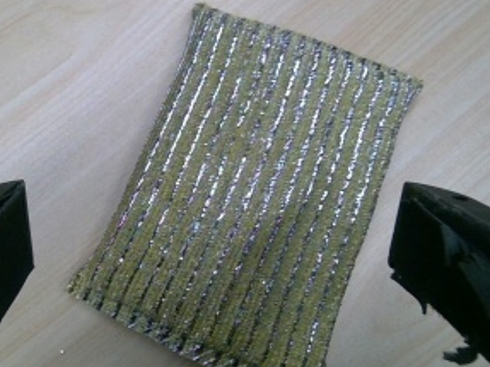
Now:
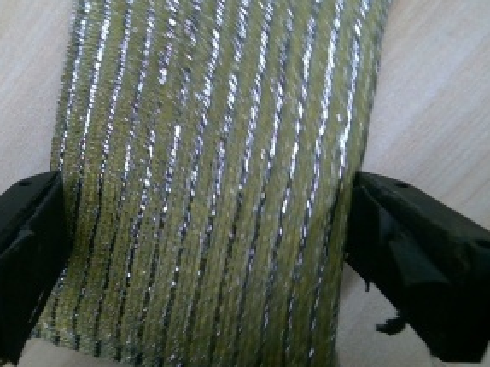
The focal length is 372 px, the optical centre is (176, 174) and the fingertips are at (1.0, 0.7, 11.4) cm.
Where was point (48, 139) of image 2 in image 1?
[122, 142]
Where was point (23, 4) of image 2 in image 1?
[117, 42]
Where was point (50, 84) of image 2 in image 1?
[127, 102]
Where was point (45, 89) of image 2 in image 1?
[122, 106]
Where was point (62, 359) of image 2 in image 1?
[92, 323]
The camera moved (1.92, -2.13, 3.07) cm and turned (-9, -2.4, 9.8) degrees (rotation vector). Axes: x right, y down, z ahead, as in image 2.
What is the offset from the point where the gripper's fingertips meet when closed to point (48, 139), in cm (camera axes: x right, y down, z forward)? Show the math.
In image 1: (122, 142)
Lens distortion: small
With the camera's turn undone = (122, 142) rotated by (9, 2.4, -9.8) degrees = (127, 91)
Parallax in x = 127 - 48 = 79 px
Pixels from centre = 127 - 176 = -49 px
Depth = (focal length * move right - pixels from centre * move ahead) / parallax = (372 * 1.92 - (-49) * 3.07) / 79 = (714.24 - (-150.43)) / 79 = 864.67 / 79 = 10.9 cm
Right of the camera = (x - centre x) * depth / focal length = (48 - 176) * 10.9 / 372 = -3.8 cm
Down from the camera = (y - centre y) * depth / focal length = (139 - 174) * 10.9 / 372 = -1.0 cm
From the fingertips = (right, down, depth) - fingertips = (-3.8, -1.0, 10.9) - (1.0, 0.7, 11.4) = (-4.8, -1.7, -0.5) cm
Between the fingers? no
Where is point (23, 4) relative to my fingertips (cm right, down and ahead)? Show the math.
In image 1: (117, 42)
Lens distortion: small
With the camera's turn undone = (117, 42) rotated by (9, 2.4, -9.8) degrees = (101, -15)
Parallax in x = 101 - 23 = 78 px
Pixels from centre = 101 - 176 = -75 px
Depth = (focal length * move right - pixels from centre * move ahead) / parallax = (372 * 1.92 - (-75) * 3.07) / 78 = (714.24 - (-230.25)) / 78 = 944.49 / 78 = 12.1 cm
Right of the camera = (x - centre x) * depth / focal length = (23 - 176) * 12.1 / 372 = -5.0 cm
Down from the camera = (y - centre y) * depth / focal length = (4 - 174) * 12.1 / 372 = -5.5 cm
From the fingertips = (right, down, depth) - fingertips = (-5.0, -5.5, 12.1) - (1.0, 0.7, 11.4) = (-6.0, -6.2, 0.7) cm
Between the fingers? no
